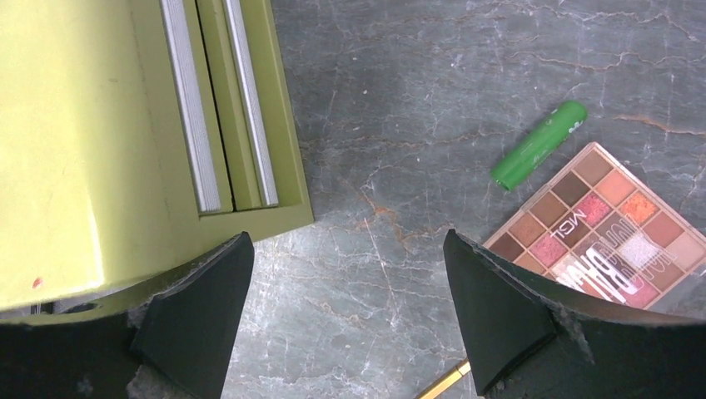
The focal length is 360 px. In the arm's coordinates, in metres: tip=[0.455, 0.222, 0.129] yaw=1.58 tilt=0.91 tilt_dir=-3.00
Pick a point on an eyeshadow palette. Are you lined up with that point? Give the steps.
Eyeshadow palette: at (594, 233)
Spot straight below the gripper: (374, 225)
Error right in the picture: about 0.146 m
Error up in the picture: about -0.003 m
Picture right, in the arm's axes = (cos(yaw), sin(yaw)) = (cos(1.58), sin(1.58)) = (-0.009, 1.000)
Picture up, in the arm's axes = (-sin(yaw), cos(yaw)) = (-1.000, -0.009)
Move = error right * picture right + error up * picture up = 0.146 * (-0.009, 1.000) + (-0.003) * (-1.000, -0.009) = (0.002, 0.146) m
Target = tip + move = (0.455, 0.222) + (0.002, 0.146) = (0.457, 0.368) m
Distance to move = sqrt(0.002^2 + 0.146^2) = 0.146 m
Lined up (within 0.02 m)? 0.146 >= 0.02, so no
